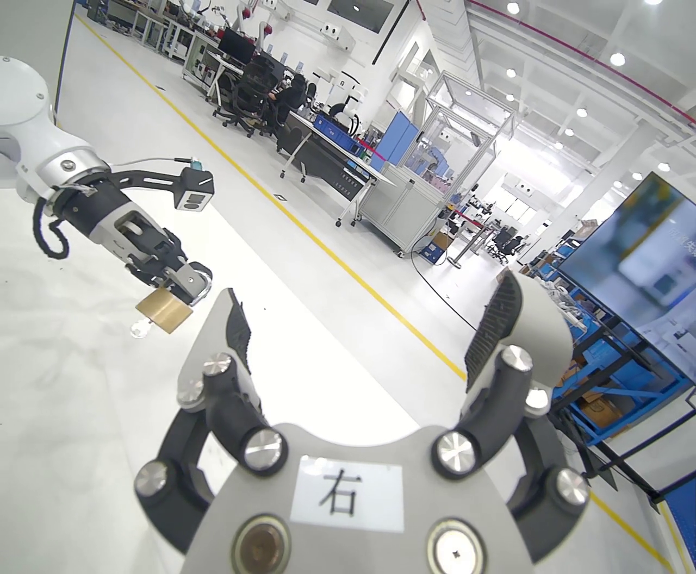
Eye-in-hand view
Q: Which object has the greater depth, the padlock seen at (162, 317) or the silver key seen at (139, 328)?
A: The silver key
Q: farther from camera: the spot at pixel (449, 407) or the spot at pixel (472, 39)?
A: The spot at pixel (472, 39)
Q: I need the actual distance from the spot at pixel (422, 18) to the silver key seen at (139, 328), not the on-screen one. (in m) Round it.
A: 7.4 meters
